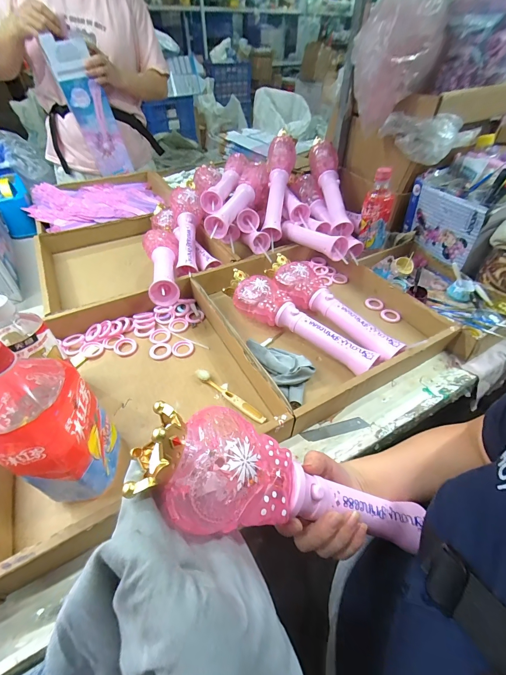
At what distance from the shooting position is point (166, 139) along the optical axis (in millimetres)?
1761

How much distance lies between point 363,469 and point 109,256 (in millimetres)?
726

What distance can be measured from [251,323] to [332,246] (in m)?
0.233

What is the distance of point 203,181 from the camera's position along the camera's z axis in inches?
30.30

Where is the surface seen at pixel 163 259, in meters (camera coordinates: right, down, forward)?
(-0.177, -0.155, 0.581)

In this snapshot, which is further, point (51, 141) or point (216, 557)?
point (51, 141)

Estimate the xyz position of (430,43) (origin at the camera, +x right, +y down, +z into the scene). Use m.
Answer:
(0.327, -0.543, 0.540)

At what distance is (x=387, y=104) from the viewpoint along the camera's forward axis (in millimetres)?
578

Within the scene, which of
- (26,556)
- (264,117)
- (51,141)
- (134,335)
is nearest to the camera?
(26,556)

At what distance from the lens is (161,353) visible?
1.692ft

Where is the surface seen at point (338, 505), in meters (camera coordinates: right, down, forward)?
(0.078, 0.154, 0.268)

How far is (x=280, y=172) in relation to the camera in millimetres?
706

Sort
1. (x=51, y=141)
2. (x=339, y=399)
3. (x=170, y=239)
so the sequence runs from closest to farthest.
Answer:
(x=339, y=399)
(x=170, y=239)
(x=51, y=141)

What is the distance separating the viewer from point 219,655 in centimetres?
14.1

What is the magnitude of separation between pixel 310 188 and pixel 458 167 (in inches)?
12.56

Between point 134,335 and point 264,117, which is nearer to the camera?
point 134,335

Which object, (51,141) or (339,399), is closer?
(339,399)

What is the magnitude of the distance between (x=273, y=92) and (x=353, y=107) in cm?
103.5

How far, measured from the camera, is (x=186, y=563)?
18.1 cm

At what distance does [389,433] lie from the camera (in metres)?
0.420

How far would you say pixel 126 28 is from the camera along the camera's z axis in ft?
2.873

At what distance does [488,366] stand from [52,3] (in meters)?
1.394

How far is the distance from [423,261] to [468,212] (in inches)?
5.98
